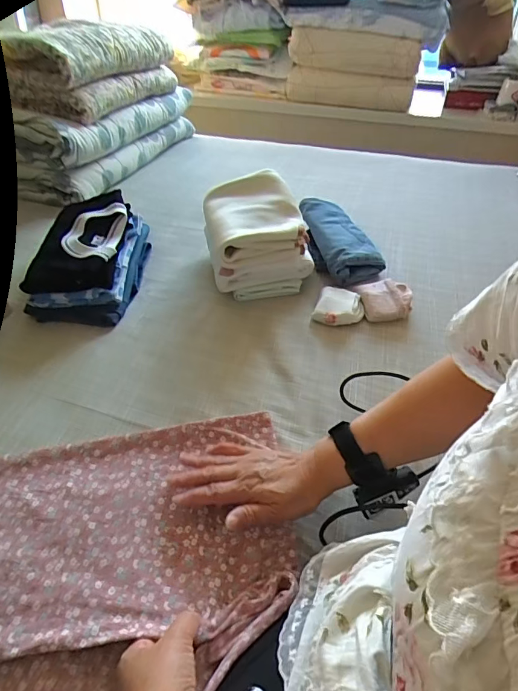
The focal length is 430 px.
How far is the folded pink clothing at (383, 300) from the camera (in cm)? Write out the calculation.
Edge pixels: (356, 292), (412, 292)
Actual size ≈ 9.5 cm
Apparent size = 412 - 356 = 56 px
Distance from the camera = focal length · actual size / apparent size = 430 · 9.5 / 56 = 72.9 cm
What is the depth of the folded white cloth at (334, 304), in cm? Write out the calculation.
Edge pixels: (311, 314), (364, 314)
Actual size ≈ 8.7 cm
Apparent size = 364 - 311 = 53 px
Distance from the camera = focal length · actual size / apparent size = 430 · 8.7 / 53 = 70.6 cm
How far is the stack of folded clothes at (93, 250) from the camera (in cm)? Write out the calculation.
Edge pixels: (112, 190), (112, 327)
Actual size ≈ 24.1 cm
Apparent size = 327 - 190 = 137 px
Distance from the camera = focal length · actual size / apparent size = 430 · 24.1 / 137 = 75.6 cm
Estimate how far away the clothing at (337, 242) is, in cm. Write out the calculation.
Edge pixels: (301, 200), (375, 280)
Actual size ≈ 20.6 cm
Apparent size = √((375 - 301)² + (280 - 200)²) = 109 px
Distance from the camera = focal length · actual size / apparent size = 430 · 20.6 / 109 = 81.3 cm
